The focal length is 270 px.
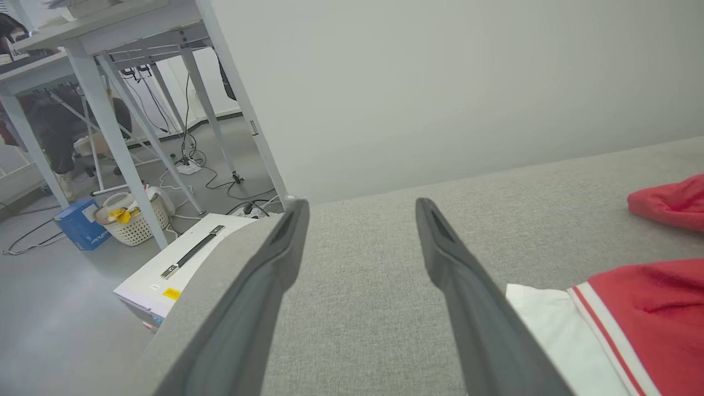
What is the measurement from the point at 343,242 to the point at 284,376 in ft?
0.479

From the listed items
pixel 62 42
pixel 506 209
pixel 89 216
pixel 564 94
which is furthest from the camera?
pixel 89 216

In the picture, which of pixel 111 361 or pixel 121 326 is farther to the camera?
pixel 121 326

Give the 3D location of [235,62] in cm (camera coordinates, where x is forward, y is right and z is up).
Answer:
(51.4, -22.6, 24.7)

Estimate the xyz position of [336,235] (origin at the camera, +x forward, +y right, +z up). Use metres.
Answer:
(0.332, -0.018, -0.057)

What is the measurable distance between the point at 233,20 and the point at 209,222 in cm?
54.2

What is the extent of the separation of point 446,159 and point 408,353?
46.7cm

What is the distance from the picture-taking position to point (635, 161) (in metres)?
0.334

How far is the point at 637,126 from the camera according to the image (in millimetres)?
510

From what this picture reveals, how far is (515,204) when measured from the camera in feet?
1.000

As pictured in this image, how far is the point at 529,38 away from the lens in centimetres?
44.9

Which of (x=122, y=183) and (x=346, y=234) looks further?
(x=122, y=183)

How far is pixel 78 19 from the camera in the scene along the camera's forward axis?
0.551 meters

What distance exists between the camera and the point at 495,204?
315 mm

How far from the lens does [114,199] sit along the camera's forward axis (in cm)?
113.8

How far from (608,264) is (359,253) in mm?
222

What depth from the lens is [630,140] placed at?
52.5cm

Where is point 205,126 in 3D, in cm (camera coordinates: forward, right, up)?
(261.9, -143.4, 62.2)

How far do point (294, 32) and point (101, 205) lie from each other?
1.208 m

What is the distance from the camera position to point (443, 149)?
57.7cm

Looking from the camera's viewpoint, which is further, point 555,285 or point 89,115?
point 89,115

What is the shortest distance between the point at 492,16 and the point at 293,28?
34.3cm

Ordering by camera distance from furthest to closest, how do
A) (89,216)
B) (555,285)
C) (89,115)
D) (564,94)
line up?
(89,115), (89,216), (564,94), (555,285)
